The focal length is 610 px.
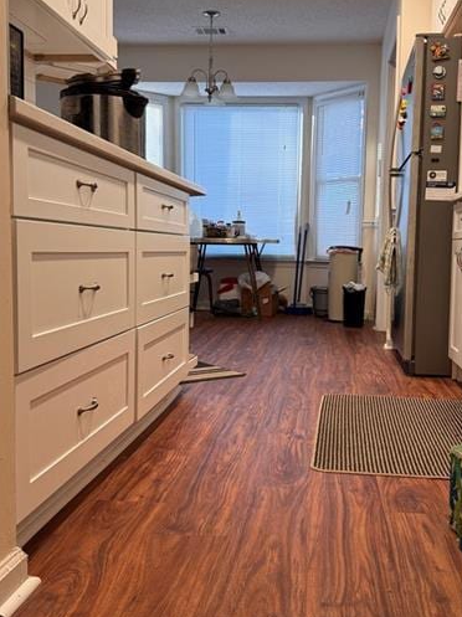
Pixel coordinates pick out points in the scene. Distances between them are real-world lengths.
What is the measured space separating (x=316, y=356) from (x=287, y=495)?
6.89 ft

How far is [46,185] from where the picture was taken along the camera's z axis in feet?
4.05

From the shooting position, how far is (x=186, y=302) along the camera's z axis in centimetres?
251

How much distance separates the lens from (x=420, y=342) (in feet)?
9.87

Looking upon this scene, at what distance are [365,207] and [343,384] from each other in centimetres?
312

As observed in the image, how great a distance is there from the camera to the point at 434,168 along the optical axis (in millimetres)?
2966

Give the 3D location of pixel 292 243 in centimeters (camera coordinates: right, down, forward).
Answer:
(65, -68, 635)

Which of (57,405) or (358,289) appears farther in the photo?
(358,289)

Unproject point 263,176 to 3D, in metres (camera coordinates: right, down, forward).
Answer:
(0.35, -1.39, 6.38)

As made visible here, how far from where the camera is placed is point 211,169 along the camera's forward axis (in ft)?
21.2

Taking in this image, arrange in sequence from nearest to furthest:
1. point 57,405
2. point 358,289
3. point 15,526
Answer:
point 15,526, point 57,405, point 358,289

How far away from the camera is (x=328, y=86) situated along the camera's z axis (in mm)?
5770

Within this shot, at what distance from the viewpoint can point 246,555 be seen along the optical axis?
1.24 metres

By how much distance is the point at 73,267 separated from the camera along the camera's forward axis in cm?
138

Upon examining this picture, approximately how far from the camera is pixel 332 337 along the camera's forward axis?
4.47 m

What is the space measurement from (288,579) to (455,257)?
6.90 feet

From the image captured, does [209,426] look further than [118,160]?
Yes

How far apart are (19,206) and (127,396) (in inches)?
31.7

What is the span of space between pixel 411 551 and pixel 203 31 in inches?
202

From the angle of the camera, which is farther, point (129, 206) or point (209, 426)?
point (209, 426)

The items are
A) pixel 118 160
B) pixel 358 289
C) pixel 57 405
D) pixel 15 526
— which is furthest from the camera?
pixel 358 289

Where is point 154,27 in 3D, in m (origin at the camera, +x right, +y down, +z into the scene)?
(-0.66, -2.46, 5.34)

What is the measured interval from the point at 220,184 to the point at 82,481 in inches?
206
